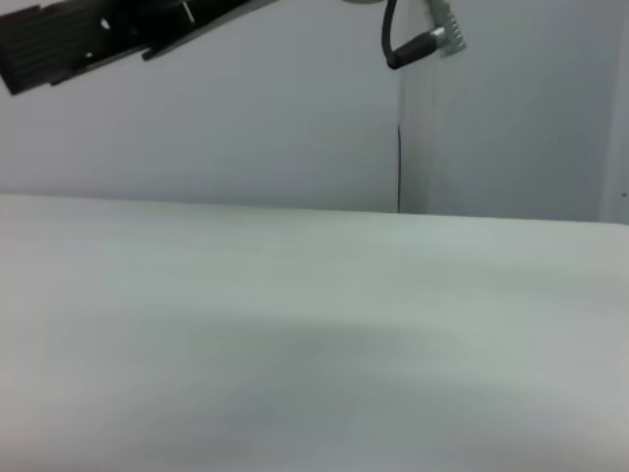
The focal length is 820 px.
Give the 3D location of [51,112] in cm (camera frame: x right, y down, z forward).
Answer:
(-23.7, -11.1, 73.8)

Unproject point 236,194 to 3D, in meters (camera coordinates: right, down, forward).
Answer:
(-0.070, -0.037, 0.742)

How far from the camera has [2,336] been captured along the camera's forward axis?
426 mm

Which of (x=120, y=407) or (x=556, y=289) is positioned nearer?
(x=120, y=407)

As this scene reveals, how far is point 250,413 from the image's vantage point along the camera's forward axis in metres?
0.347

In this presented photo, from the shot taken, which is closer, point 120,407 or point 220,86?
point 120,407

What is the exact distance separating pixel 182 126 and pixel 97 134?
0.080 m

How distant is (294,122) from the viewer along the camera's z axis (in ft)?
2.366

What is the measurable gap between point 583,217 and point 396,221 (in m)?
0.175

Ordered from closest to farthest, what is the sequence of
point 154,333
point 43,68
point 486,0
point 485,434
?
point 43,68 < point 485,434 < point 154,333 < point 486,0

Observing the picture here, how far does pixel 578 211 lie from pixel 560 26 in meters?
0.154

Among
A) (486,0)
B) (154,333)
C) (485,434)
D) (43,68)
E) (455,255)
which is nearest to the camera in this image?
(43,68)

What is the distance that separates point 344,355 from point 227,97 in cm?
37.2

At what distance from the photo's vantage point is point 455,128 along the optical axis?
714 mm

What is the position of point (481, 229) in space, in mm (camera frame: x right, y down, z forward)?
(128, -4, 643)

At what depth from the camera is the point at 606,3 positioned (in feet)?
2.235

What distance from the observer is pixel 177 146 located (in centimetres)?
73.6

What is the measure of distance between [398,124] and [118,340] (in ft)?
1.218

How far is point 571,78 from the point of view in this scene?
697 millimetres

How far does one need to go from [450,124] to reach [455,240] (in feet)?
0.463

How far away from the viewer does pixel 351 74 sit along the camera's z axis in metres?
0.706

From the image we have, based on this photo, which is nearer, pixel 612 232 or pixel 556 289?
pixel 556 289

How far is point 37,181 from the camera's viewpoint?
29.80 inches
